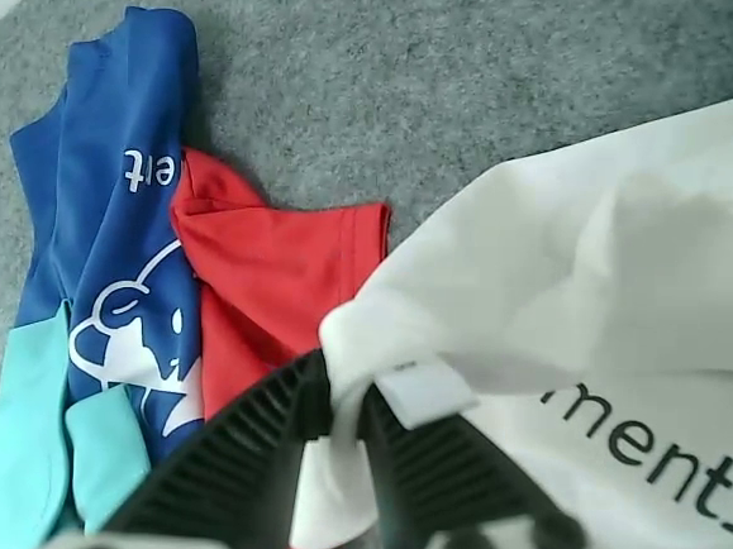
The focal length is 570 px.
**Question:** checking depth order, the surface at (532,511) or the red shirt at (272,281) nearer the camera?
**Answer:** The surface at (532,511)

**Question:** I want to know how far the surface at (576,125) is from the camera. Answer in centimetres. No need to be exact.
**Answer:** 21 cm

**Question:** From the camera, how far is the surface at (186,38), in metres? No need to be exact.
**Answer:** 0.28 m

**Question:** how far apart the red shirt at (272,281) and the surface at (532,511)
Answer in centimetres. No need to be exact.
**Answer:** 17 cm

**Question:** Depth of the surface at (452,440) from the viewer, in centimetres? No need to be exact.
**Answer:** 10 cm

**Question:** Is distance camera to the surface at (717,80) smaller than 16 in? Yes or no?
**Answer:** Yes

